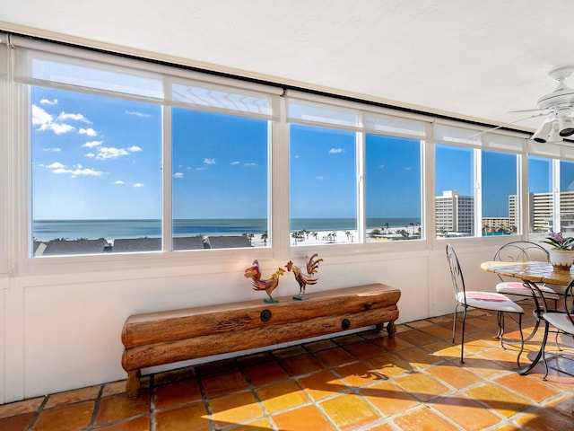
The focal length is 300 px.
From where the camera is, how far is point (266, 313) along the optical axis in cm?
248

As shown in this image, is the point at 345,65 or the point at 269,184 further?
the point at 269,184

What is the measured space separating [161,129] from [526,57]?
9.76 ft

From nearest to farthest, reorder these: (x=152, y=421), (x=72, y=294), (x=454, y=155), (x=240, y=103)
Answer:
(x=152, y=421) < (x=72, y=294) < (x=240, y=103) < (x=454, y=155)

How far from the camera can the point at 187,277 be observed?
2574 millimetres

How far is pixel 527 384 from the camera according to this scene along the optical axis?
86.7 inches

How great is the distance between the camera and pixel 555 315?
2.27 meters

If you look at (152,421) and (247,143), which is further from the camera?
(247,143)

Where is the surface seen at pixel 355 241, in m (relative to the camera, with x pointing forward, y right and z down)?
(3.37, 0.77, 0.30)

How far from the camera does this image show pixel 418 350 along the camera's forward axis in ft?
9.19

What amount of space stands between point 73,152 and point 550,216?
6696 mm

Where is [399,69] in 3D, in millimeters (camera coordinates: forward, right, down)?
(2547, 954, -1235)

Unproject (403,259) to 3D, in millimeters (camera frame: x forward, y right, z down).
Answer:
(3561, 1376, 526)

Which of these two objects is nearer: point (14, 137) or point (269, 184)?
point (14, 137)

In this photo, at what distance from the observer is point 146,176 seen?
8.30ft

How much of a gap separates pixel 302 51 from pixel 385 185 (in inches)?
75.1

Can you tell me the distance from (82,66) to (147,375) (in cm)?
245

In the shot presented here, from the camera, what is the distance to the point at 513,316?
12.3 ft

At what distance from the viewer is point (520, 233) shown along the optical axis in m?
4.60

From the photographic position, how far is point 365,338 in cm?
312

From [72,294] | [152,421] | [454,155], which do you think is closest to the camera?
[152,421]

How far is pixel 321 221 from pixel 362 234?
53cm

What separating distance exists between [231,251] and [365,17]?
2046mm
